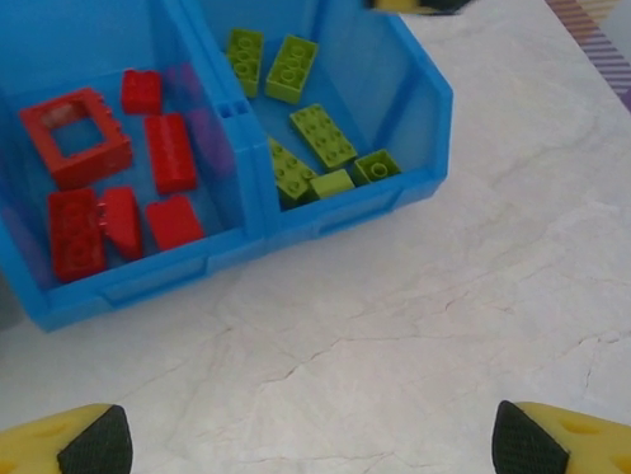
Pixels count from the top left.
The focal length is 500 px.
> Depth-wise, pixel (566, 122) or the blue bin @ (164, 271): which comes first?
I'd say the blue bin @ (164, 271).
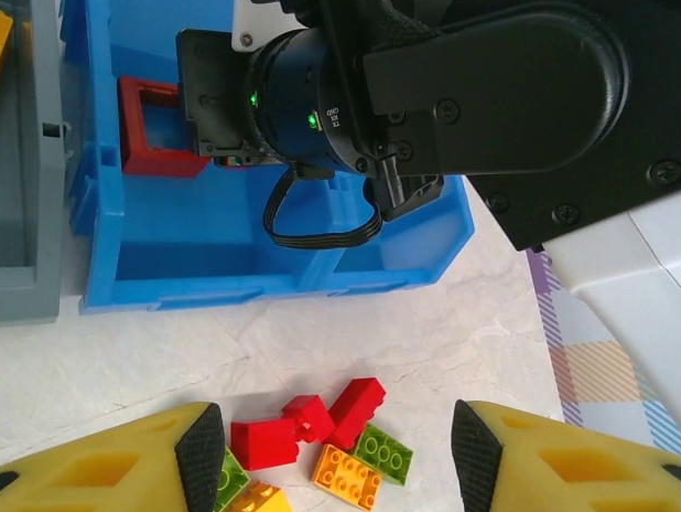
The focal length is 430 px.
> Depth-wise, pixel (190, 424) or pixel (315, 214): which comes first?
I'd say pixel (190, 424).
